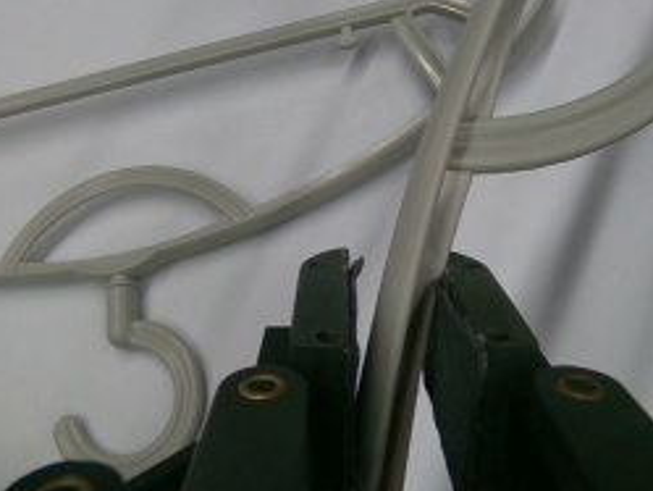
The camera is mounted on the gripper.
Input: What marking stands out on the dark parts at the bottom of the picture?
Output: Brass-coloured rings around holes
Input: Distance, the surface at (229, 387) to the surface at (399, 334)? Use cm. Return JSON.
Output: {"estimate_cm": 2.8}
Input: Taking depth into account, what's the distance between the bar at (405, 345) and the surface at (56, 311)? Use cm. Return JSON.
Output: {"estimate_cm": 21.2}
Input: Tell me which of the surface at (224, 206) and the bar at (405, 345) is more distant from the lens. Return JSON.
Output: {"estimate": "surface at (224, 206)"}
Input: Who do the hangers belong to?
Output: I can't tell who owns them from the photo.
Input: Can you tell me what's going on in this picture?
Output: A dark gripper has its two jaws on either side of a grey plastic bar, with grey clothes hangers lying on a pale surface.
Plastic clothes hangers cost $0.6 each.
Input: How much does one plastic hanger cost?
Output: $0.6
